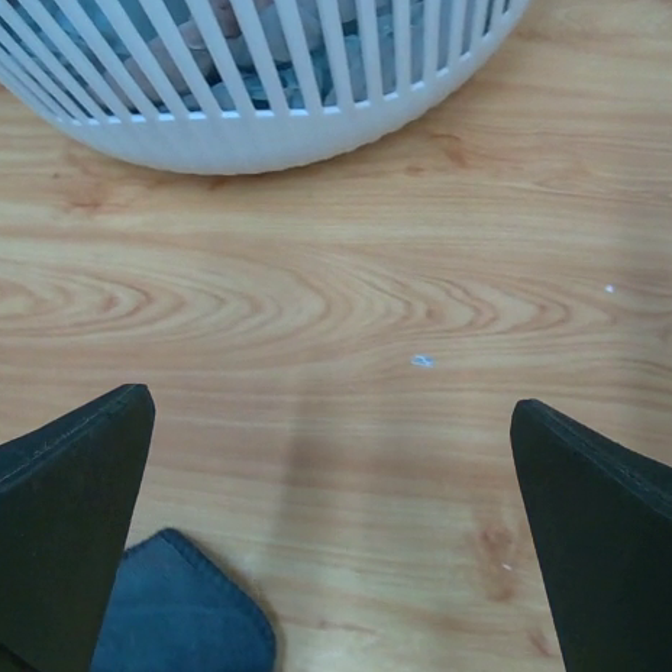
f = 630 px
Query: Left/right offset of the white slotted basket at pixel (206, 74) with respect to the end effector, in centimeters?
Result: Left: 4.6 cm
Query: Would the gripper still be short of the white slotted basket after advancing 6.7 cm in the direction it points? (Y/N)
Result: Y
